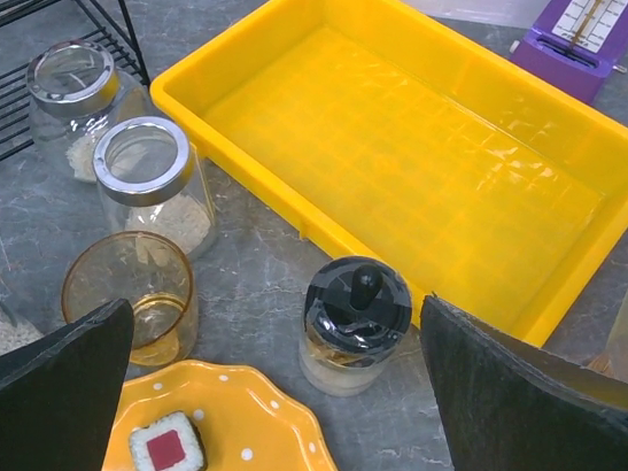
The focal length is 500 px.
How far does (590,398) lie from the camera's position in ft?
0.249

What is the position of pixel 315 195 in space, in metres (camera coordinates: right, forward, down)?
(0.000, 0.451, -0.036)

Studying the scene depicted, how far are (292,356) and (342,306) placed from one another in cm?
11.5

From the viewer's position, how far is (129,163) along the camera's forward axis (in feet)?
1.108

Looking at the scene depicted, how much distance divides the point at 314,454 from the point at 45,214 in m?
0.311

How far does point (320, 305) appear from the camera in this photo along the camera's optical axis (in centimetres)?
28.6

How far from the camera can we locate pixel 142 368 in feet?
1.205

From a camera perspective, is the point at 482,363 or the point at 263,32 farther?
the point at 263,32

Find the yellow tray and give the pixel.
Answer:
[415,147]

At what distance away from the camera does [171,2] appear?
580 millimetres

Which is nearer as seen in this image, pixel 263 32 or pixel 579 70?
pixel 579 70

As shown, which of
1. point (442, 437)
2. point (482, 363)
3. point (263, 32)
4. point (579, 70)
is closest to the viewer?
point (482, 363)

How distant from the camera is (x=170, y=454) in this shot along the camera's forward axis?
30.9 cm

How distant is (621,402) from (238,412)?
0.308 metres

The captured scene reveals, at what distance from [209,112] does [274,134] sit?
0.072 metres

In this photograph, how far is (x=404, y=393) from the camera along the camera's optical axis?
14.62 inches

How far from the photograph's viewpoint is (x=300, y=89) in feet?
1.688

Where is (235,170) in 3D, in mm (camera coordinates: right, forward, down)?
(-67, 418, -55)
